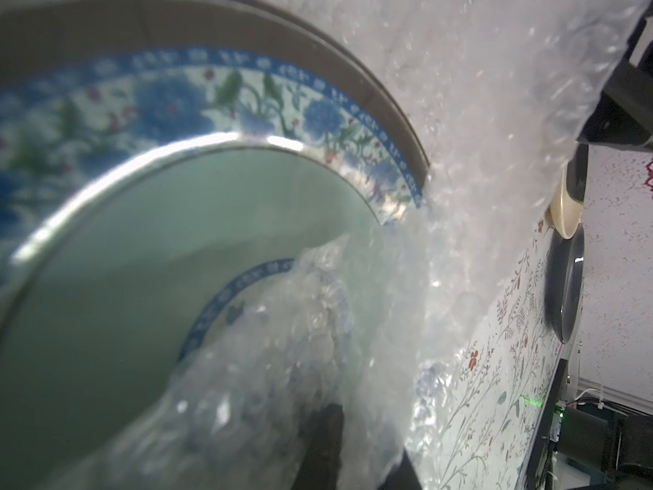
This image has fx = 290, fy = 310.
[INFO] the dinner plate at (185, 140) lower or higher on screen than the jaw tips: higher
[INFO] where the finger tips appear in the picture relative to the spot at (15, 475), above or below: above
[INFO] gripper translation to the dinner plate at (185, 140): left: 0.04 m, then up: 0.08 m, then forward: 0.00 m
